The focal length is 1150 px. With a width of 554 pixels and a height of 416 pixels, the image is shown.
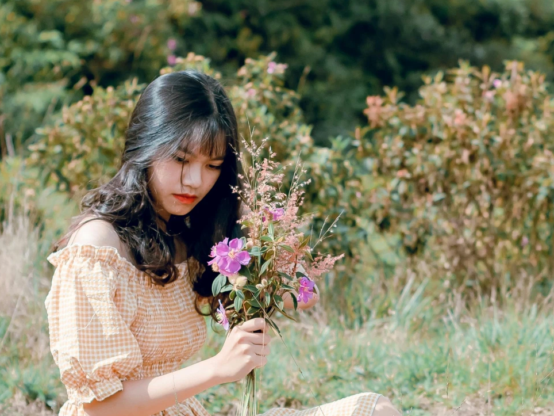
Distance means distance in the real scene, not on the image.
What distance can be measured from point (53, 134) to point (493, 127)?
2040mm

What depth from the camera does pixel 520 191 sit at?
5250mm

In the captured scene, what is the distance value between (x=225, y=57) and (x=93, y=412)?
5.93 metres

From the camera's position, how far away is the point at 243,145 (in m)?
3.09

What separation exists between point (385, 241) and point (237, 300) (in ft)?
8.98

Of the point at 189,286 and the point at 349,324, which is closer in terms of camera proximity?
the point at 189,286

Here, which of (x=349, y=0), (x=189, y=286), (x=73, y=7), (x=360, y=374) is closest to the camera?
(x=189, y=286)

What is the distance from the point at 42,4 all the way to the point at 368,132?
2.33 m

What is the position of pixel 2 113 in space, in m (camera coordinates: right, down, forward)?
(-1.59, -0.55, 6.99)

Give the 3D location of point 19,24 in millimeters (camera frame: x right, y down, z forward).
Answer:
(-1562, -1119, 7347)

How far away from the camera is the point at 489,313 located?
4.92 meters

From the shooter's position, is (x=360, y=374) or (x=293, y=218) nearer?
(x=293, y=218)

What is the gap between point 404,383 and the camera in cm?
432

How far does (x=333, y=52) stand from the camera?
8.92m

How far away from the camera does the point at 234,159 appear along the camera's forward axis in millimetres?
3061

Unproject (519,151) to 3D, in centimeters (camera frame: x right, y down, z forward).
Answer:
(112, -27, 523)

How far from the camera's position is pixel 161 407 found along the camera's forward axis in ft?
9.22

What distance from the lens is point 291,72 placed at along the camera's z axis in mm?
8439

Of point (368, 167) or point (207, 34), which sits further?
point (207, 34)

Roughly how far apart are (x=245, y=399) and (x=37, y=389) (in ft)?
5.50

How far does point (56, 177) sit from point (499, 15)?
538 cm

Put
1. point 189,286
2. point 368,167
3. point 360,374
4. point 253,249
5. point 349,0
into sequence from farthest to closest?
point 349,0, point 368,167, point 360,374, point 189,286, point 253,249

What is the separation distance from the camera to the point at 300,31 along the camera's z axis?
8556 mm
